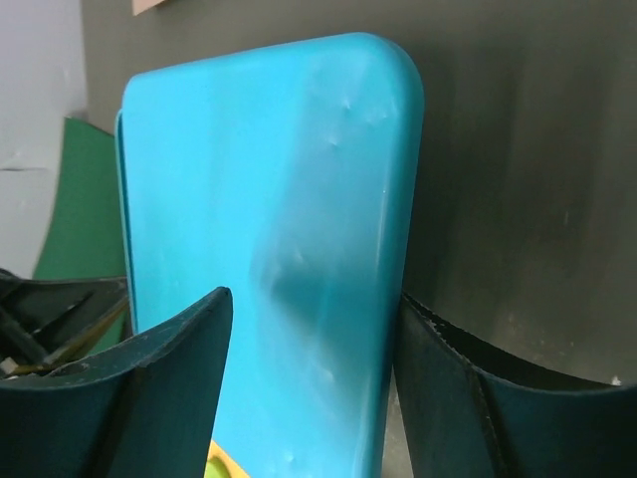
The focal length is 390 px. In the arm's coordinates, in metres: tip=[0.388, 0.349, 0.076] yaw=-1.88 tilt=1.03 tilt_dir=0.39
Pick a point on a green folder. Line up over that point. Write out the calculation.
Green folder: pixel (83, 248)
Where the gripper would land: (308, 295)
Offset right in the picture ≈ -0.442 m
Offset up in the picture ≈ -0.043 m, ignoring height (the point only appears above the landing spot because of the viewpoint)
Picture right, in the arm's axes = (cos(yaw), sin(yaw)) = (cos(-1.88), sin(-1.88)) = (-0.304, -0.953)
Picture up, in the arm's axes = (-sin(yaw), cos(yaw)) = (0.953, -0.304)
Move = offset right · picture right + offset up · picture up = -0.442 · (-0.304, -0.953) + (-0.043) · (0.953, -0.304) = (0.093, 0.434) m
Goal = tip + move = (0.388, 0.349) + (0.093, 0.434) = (0.481, 0.783) m
Distance to move = √(0.093² + 0.434²) = 0.444 m
Lined up before moving (within 0.02 m)? 0.444 ≥ 0.02, so no
